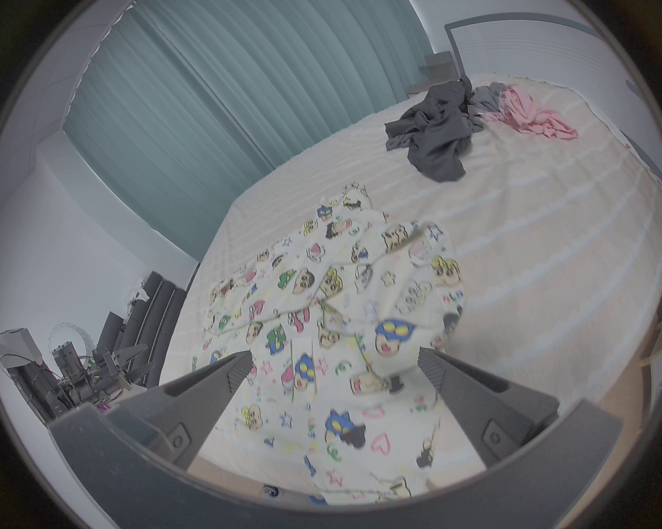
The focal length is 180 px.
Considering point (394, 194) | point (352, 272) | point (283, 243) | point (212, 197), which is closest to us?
point (352, 272)

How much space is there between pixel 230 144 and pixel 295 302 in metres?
1.594

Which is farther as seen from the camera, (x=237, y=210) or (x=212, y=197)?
(x=212, y=197)

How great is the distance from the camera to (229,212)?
1.104m

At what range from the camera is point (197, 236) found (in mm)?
1879

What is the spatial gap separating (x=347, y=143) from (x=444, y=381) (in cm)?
90.3

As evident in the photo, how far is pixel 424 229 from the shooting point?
23.9 cm

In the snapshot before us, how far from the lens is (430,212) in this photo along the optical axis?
0.921 feet

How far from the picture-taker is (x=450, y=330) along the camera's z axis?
0.519ft

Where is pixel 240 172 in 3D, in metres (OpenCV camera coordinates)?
(-0.824, -0.833, 1.397)

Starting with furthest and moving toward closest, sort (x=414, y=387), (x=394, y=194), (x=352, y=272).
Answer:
(x=394, y=194), (x=352, y=272), (x=414, y=387)

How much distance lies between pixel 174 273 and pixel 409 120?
2634mm

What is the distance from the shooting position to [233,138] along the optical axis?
3.809 feet

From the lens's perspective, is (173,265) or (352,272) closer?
(352,272)

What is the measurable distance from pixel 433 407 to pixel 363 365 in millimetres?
86

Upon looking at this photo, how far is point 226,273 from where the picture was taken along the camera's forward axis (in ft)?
1.805

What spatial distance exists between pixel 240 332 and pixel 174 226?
2239 millimetres

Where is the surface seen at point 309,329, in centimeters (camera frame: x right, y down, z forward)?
(-3.2, 9.8, 26.0)

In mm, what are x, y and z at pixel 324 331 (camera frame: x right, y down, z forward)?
(-9, 92, 237)

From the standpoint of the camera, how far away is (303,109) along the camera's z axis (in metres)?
1.081

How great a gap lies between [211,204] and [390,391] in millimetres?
2098

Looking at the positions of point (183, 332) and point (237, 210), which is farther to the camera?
point (237, 210)

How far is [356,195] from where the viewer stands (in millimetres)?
391
